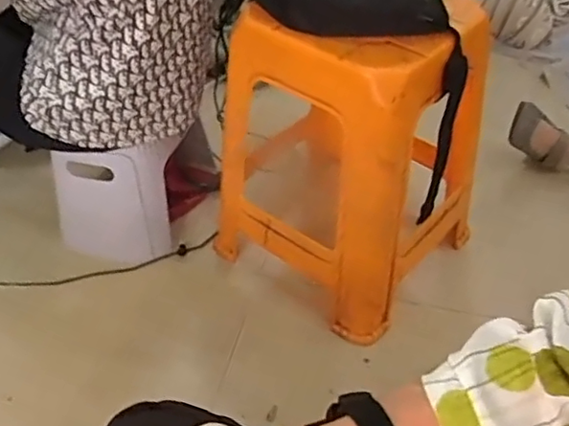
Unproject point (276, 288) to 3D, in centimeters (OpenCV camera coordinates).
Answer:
(-1.5, 14.4, 114.3)

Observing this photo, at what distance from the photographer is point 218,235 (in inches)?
46.17

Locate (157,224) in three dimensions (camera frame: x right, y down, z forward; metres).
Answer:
(-0.236, 0.022, 1.130)

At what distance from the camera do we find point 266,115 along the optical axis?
4.438 ft

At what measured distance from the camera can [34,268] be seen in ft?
3.987

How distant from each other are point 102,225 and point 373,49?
2.005ft

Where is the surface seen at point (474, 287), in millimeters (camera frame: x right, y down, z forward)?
(371, 146, 1166)

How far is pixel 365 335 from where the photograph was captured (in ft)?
3.343

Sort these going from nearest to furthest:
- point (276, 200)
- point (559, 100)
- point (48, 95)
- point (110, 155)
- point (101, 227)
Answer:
point (48, 95) → point (110, 155) → point (101, 227) → point (276, 200) → point (559, 100)

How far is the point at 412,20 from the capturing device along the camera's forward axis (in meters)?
0.811

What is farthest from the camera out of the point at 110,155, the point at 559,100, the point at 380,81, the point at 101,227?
the point at 559,100

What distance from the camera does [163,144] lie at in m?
1.045

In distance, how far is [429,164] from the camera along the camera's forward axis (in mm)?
1202

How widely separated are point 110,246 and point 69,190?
0.432 feet

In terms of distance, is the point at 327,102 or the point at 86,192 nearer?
the point at 327,102

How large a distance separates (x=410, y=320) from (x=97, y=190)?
1.980 ft

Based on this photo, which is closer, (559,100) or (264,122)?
(264,122)

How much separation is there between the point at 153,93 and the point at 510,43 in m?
1.161

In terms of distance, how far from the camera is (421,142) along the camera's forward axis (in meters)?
1.212

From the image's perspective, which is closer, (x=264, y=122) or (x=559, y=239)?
(x=559, y=239)

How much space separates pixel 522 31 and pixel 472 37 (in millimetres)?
945

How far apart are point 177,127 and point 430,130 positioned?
47.1 cm

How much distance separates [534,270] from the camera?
1.173 m
